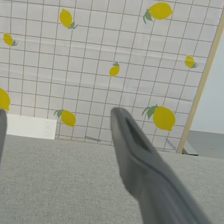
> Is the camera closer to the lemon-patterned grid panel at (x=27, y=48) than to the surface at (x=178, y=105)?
Yep
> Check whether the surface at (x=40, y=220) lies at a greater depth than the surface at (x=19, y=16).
Nope
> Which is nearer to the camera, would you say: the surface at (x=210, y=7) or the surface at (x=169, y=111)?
The surface at (x=210, y=7)
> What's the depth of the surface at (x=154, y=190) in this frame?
0.075 metres
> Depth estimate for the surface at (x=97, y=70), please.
0.886 metres
